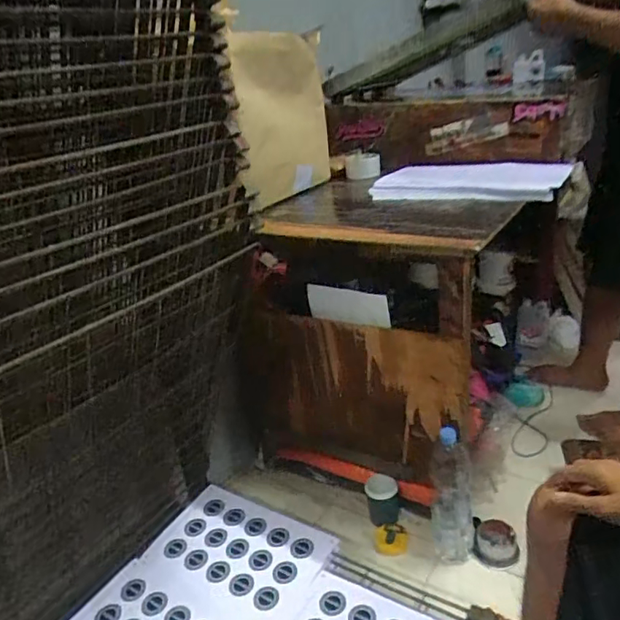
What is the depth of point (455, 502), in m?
1.10
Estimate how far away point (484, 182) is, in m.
1.04
